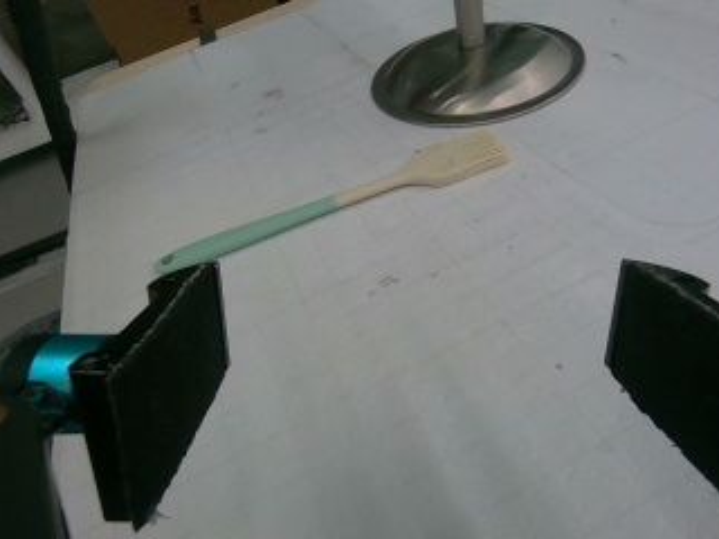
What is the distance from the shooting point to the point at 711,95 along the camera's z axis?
0.881ft

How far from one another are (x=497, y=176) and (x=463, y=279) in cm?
7.5

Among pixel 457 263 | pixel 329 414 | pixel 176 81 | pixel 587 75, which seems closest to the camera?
pixel 329 414

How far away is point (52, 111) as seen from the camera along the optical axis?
1.288 feet

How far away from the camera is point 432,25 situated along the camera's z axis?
0.419 metres

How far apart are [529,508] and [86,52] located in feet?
9.569

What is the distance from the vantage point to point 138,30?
5.575 feet

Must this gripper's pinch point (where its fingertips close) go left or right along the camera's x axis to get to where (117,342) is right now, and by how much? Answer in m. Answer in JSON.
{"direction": "left", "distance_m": 0.045}

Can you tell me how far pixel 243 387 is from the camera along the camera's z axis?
0.678 ft

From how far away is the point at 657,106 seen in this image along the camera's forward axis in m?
0.273

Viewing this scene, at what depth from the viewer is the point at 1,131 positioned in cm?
200.9

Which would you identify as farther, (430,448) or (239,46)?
(239,46)

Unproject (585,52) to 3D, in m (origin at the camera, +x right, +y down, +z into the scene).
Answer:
(0.155, -0.149, 0.331)

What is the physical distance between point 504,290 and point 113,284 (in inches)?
8.30

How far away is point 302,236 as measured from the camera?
265mm

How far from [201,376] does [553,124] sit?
0.265 m

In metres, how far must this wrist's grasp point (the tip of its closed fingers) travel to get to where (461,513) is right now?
0.084

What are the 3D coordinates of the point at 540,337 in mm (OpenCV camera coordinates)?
(71, 27, 190)

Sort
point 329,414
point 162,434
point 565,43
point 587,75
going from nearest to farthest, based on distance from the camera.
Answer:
point 162,434, point 329,414, point 587,75, point 565,43

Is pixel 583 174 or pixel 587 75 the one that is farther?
pixel 587 75

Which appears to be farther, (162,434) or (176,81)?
(176,81)

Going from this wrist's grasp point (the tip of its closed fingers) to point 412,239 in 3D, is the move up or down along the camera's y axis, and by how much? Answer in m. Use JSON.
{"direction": "up", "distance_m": 0.024}

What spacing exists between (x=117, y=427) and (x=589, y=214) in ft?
0.729

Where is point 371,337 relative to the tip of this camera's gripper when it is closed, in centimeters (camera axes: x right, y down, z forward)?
(-0.5, 2.1, 9.7)

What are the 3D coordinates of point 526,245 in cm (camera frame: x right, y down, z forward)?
(7.8, -1.1, 22.5)

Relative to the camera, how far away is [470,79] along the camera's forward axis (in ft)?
1.078

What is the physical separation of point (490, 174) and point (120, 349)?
0.765ft
